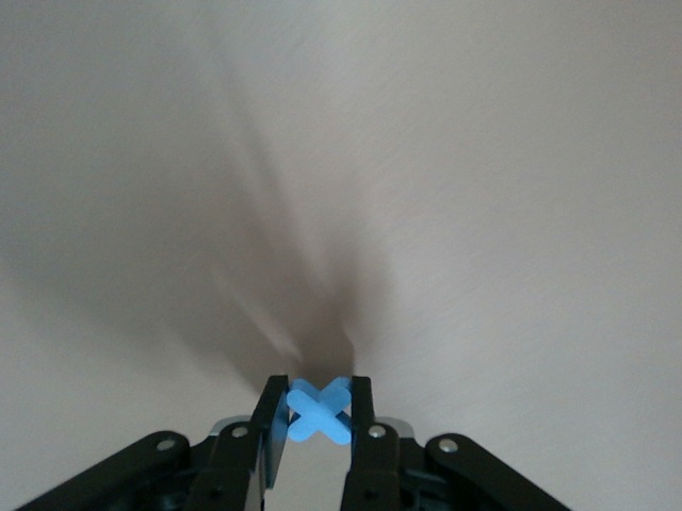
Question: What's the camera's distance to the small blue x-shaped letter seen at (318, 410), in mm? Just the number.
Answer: 142

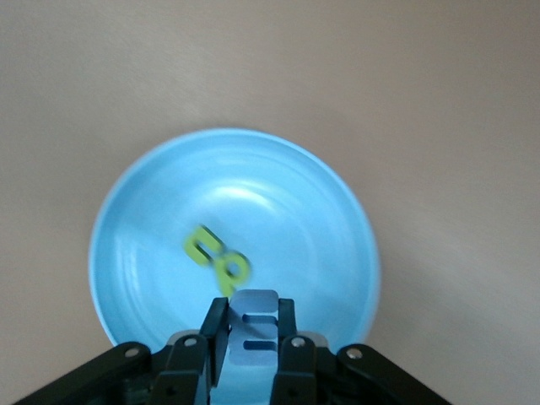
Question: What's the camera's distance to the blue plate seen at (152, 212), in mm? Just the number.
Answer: 239

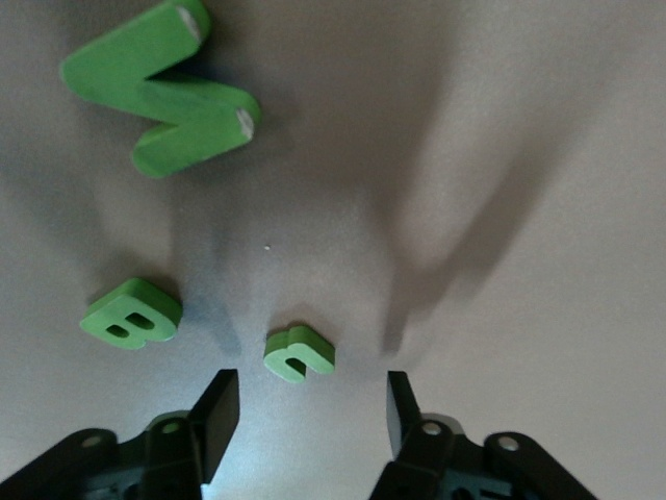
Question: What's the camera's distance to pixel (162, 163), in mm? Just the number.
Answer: 93

